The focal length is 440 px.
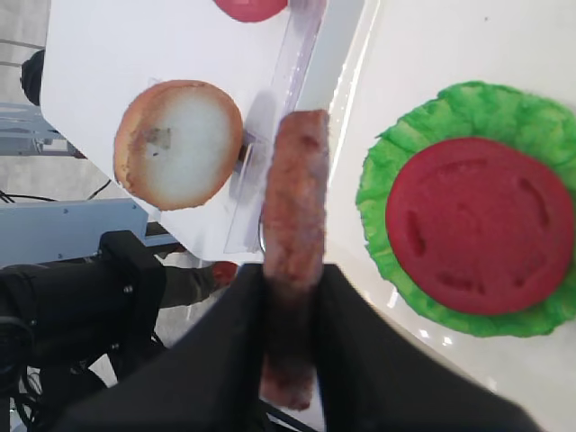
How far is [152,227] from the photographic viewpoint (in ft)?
3.538

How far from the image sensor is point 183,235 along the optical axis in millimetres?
412

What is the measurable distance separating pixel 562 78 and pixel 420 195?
83 mm

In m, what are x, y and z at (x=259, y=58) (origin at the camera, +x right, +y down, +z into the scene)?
(-0.023, -0.109, 0.333)

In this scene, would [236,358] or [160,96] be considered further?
[160,96]

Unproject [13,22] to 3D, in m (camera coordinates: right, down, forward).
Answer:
(-1.961, -1.275, 3.132)

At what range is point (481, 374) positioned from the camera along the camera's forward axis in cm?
23.7

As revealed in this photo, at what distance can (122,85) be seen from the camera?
464mm

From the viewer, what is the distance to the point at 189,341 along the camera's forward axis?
0.079 metres

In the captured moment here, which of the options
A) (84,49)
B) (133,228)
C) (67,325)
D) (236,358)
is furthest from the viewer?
(133,228)

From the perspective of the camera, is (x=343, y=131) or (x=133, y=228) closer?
(x=343, y=131)

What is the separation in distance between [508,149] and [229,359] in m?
0.169

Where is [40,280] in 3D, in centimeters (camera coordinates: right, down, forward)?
(-22.6, 7.1, 40.0)

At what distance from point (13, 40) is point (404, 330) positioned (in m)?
3.705

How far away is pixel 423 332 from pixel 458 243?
2.89 inches

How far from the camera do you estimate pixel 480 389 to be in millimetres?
62

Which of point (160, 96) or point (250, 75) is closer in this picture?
point (160, 96)

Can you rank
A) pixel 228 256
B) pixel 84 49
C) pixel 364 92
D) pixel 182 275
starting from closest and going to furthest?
pixel 364 92, pixel 228 256, pixel 84 49, pixel 182 275

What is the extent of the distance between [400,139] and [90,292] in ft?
1.093

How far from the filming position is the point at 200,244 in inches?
15.62

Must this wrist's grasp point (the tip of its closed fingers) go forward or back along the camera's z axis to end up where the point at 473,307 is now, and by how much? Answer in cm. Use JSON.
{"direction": "forward", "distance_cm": 8.0}

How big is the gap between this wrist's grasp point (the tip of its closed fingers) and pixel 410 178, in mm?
123

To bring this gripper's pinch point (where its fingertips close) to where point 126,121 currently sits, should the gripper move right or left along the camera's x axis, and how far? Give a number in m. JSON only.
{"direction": "left", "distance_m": 0.102}

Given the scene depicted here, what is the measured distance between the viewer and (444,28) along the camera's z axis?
24.0 cm

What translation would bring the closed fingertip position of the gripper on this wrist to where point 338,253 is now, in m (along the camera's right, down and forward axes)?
(0.033, 0.009, 0.172)

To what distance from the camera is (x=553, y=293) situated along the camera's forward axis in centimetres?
19.0

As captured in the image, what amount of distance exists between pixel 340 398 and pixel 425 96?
0.209m
